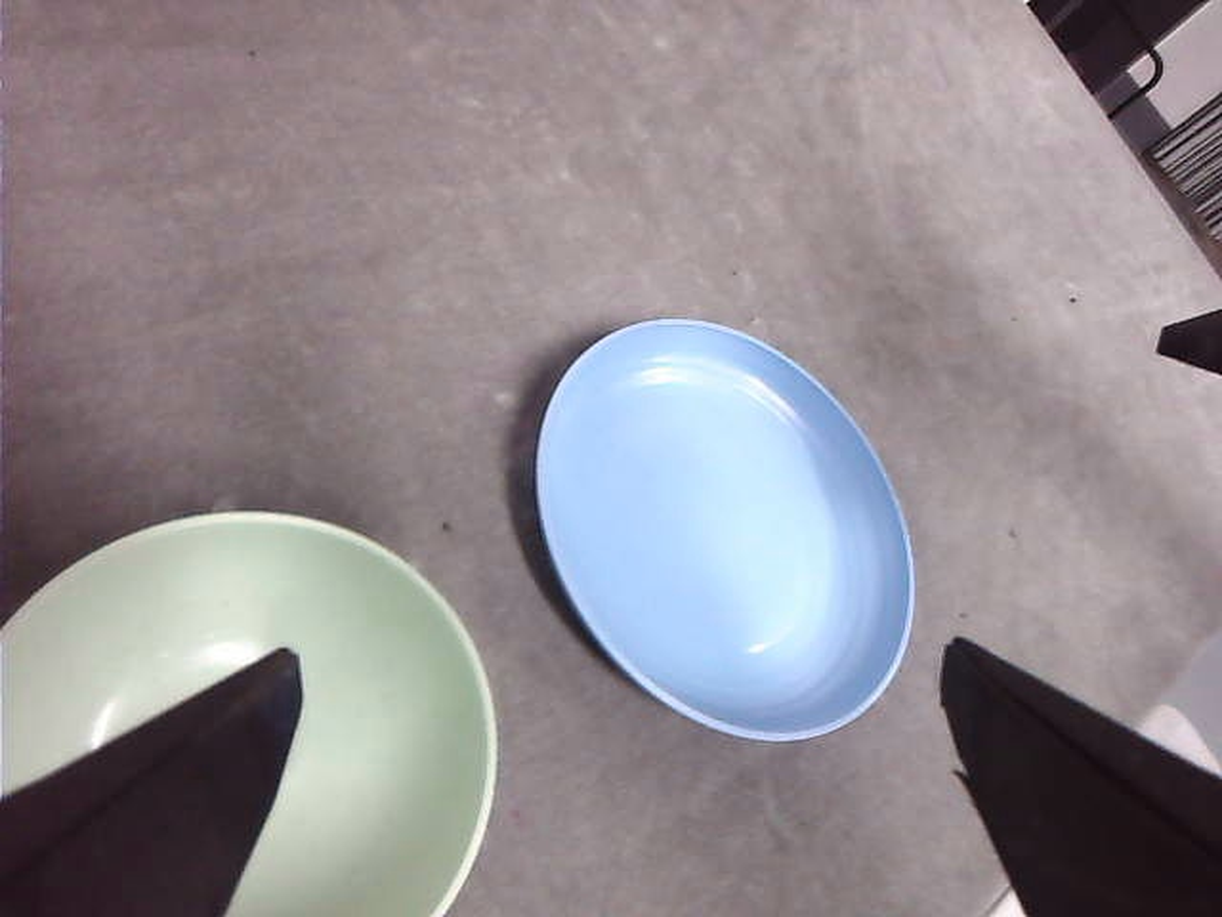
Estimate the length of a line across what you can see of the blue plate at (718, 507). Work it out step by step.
Real size: about 19.8 cm
Edge pixels: (625, 329), (826, 733)
Size in the image = sqrt((826 - 625)^2 + (733 - 329)^2) = 451 px
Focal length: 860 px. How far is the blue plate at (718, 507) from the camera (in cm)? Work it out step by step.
Depth = focal length * real size / size in the image = 860 * 19.8 / 451 = 37.8 cm
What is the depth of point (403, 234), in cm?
39.9
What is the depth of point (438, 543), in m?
0.343
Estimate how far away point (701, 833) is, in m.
0.343
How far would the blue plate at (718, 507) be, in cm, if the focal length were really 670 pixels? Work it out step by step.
Depth = focal length * real size / size in the image = 670 * 19.8 / 451 = 29.4 cm
